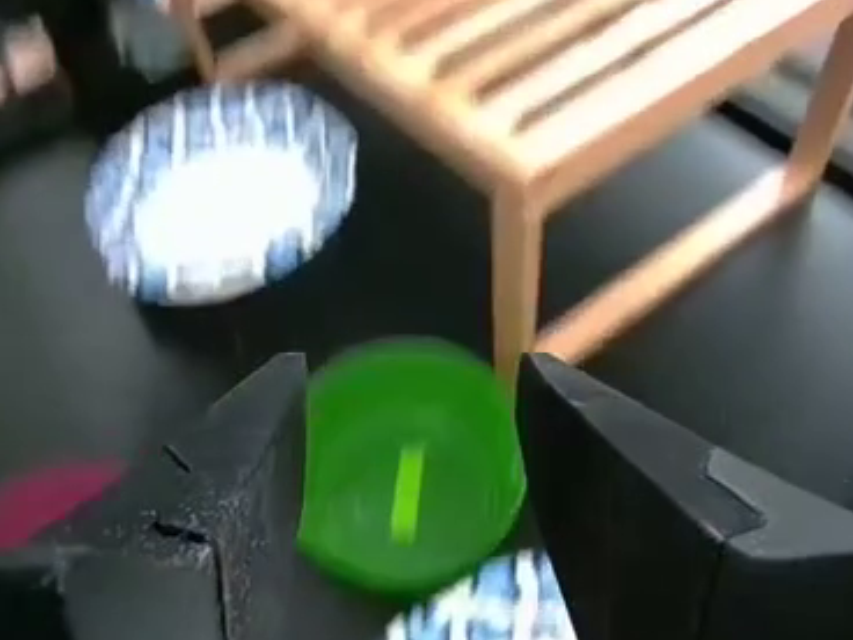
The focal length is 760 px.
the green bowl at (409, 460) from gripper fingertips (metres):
0.295
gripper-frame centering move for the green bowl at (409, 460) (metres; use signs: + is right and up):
(0.017, -0.176)
